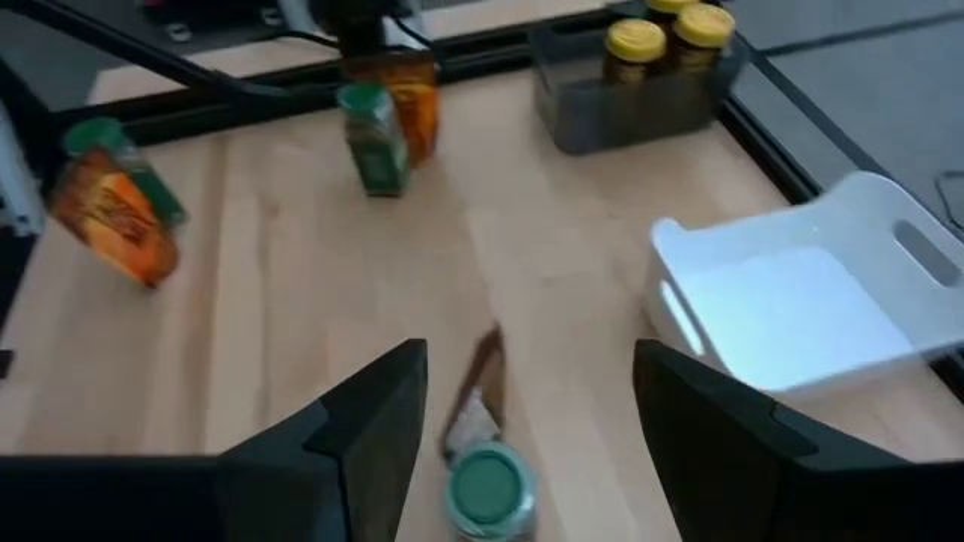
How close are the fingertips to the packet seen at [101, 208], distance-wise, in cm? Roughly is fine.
43
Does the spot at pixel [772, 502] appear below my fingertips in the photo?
yes
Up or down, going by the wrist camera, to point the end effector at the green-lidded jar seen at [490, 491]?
down
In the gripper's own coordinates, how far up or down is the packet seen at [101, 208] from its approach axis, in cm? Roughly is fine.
down 3
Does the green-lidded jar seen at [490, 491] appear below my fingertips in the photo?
yes
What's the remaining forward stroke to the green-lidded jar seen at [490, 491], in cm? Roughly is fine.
8
